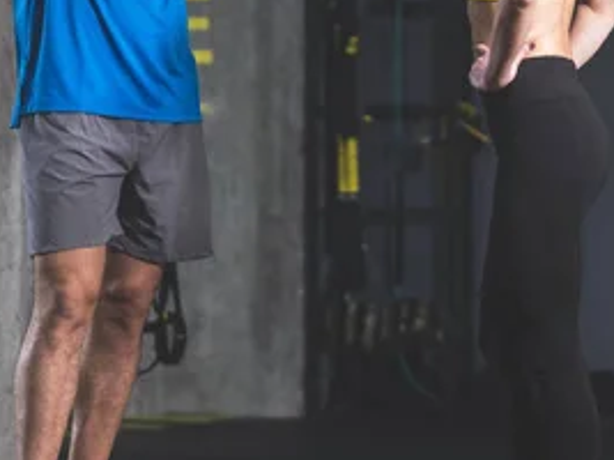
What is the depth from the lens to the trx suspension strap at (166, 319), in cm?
784.4
